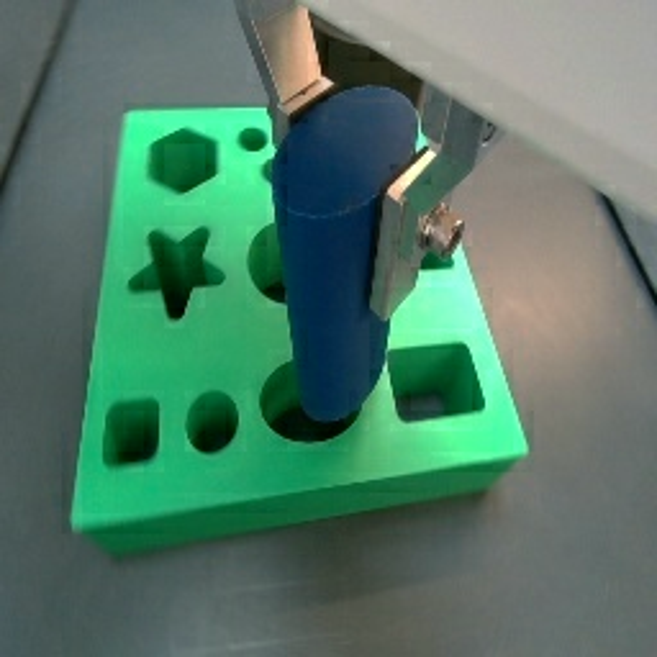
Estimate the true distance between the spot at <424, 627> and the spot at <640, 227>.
roughly 34.8cm

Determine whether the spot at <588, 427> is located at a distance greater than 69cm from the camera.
no

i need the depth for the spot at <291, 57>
roughly 12.7cm

